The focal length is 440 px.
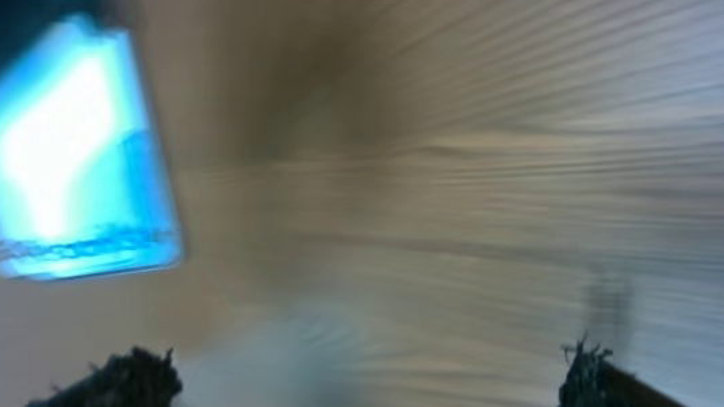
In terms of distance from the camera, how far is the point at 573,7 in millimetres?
228

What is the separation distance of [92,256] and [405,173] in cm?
21.0

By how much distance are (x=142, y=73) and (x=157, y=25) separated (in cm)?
10.2

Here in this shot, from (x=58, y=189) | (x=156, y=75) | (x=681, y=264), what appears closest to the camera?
(x=58, y=189)

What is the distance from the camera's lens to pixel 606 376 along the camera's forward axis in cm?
7.9

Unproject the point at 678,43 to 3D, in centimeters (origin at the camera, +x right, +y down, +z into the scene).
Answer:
(14.5, -7.3, 19.8)

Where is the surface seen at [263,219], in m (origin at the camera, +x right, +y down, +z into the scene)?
(-0.110, 0.018, 0.491)

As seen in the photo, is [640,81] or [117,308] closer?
[640,81]

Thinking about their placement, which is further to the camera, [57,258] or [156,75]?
[156,75]

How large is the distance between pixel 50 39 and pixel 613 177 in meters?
0.260

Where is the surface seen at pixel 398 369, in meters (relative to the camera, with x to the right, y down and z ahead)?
(0.031, 0.143, 0.372)

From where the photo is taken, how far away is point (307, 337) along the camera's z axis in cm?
46.8

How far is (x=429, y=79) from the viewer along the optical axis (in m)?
0.300

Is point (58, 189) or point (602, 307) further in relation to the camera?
point (602, 307)

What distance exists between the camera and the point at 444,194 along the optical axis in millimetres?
307

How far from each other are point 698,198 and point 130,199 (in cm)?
25.2

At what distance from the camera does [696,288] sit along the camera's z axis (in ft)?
0.680

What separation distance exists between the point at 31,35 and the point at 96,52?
0.068 feet

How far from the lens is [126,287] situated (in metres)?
0.792

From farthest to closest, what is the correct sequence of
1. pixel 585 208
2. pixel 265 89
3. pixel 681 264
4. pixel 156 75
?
pixel 156 75
pixel 265 89
pixel 585 208
pixel 681 264

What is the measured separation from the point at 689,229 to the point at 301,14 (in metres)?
0.328

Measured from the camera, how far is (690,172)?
202 millimetres

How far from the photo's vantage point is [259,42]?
439 millimetres
